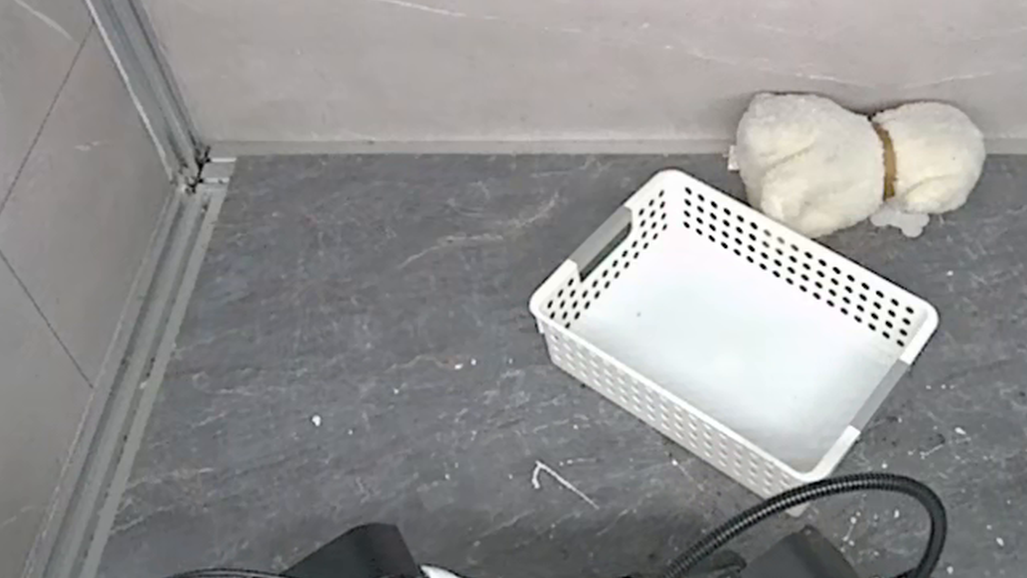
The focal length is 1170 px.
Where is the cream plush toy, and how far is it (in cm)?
(819, 165), 108.8 cm
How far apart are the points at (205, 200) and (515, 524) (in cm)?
52.7
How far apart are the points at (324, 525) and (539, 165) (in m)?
0.43
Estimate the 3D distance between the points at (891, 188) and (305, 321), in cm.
57.0
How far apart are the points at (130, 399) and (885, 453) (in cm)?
68.3
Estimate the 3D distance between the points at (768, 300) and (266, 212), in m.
0.52
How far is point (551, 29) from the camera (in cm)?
117.0
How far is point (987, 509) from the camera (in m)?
0.98
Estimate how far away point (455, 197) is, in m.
1.20
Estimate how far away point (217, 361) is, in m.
1.07
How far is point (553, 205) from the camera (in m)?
1.19
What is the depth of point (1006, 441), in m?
1.01
